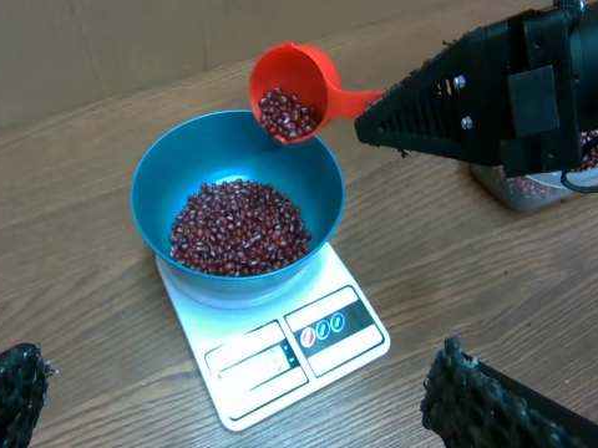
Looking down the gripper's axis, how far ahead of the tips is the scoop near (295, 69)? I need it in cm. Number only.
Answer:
21.7
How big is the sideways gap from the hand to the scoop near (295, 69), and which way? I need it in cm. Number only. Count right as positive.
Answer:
3.5
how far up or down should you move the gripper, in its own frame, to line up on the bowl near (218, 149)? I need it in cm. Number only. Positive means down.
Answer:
3.3
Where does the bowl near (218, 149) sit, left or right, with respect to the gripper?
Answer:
left
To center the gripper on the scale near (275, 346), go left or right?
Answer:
right
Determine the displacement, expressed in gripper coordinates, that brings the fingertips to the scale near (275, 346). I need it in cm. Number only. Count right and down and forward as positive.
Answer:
2.7, 16.1, 18.1
